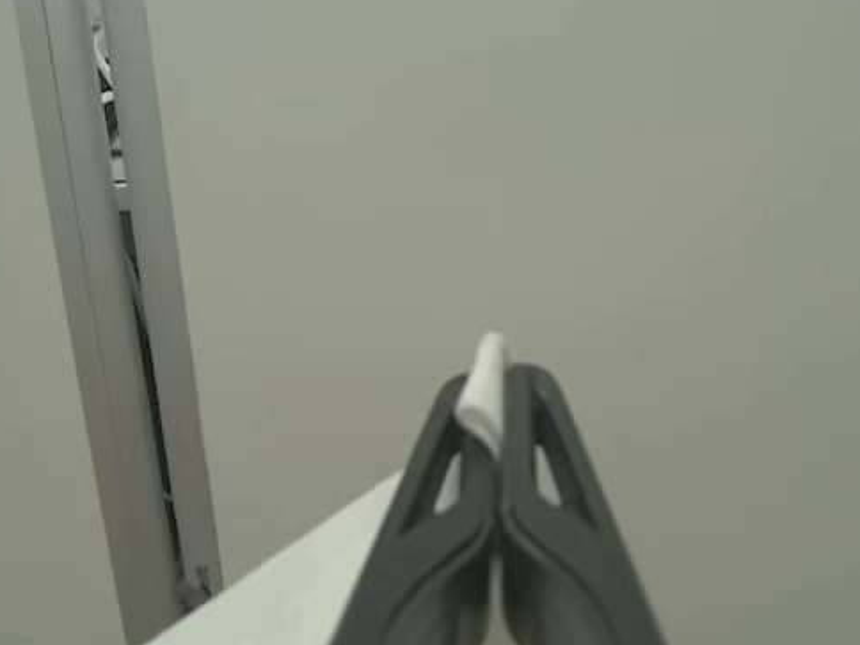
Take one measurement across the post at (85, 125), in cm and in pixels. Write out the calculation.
Physical size ~ 7.0 cm
Opposite edges: (38, 132), (159, 116)
Size in the image = sqrt((159 - 38)**2 + (132 - 116)**2) = 122 px
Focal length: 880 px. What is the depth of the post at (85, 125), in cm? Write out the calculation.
Depth = focal length * physical size / size in the image = 880 * 7.0 / 122 = 50.5 cm
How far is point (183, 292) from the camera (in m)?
0.509
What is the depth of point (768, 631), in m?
0.517
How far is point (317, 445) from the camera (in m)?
0.532
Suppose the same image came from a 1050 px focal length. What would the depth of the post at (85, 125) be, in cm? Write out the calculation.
Depth = focal length * physical size / size in the image = 1050 * 7.0 / 122 = 60.2 cm
